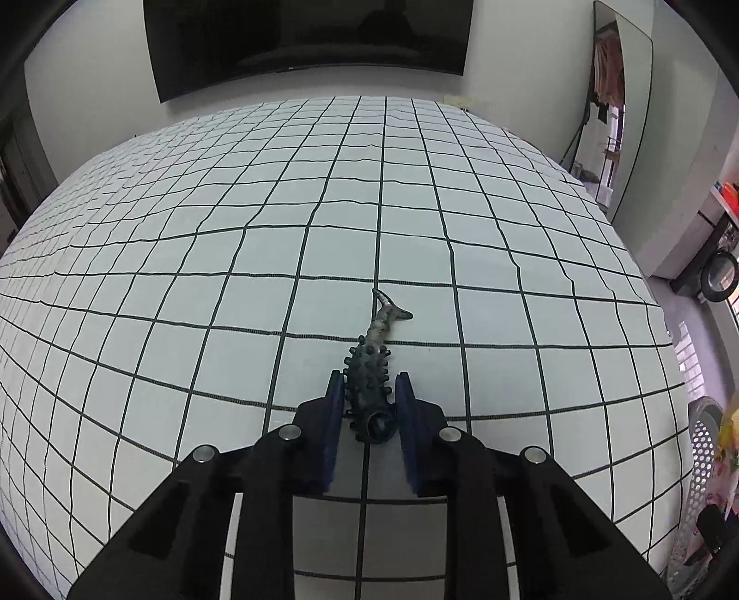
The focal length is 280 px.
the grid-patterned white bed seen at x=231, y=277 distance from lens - 163 mm.
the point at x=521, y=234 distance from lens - 196 mm.
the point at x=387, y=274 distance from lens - 165 mm.
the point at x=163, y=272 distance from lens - 165 mm.
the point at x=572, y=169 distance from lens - 972 mm.
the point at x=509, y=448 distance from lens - 111 mm.
